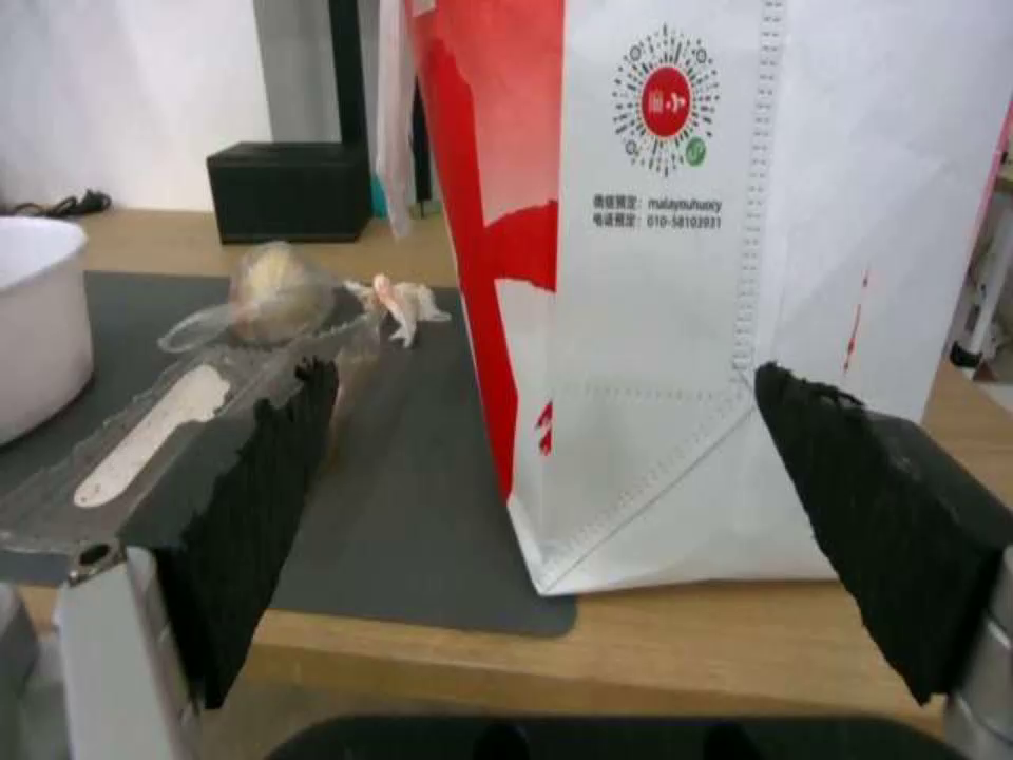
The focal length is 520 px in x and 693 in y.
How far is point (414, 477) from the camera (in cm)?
37.1
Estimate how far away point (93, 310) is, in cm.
56.6
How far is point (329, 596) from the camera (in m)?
0.296
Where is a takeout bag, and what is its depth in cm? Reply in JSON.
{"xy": [686, 265], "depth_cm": 23.5}
